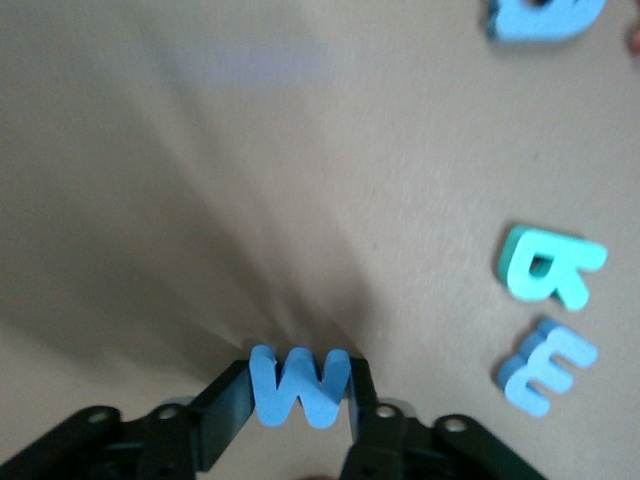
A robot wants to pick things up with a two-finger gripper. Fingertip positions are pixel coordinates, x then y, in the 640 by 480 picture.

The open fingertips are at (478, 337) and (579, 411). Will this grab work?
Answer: Yes

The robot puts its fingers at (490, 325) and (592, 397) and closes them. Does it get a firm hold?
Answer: Yes

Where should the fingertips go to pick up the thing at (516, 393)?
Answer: [[497, 339], [581, 390]]

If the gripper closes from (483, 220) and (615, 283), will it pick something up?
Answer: Yes

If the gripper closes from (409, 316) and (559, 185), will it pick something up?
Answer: No

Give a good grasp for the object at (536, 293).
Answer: [[474, 327], [625, 197]]

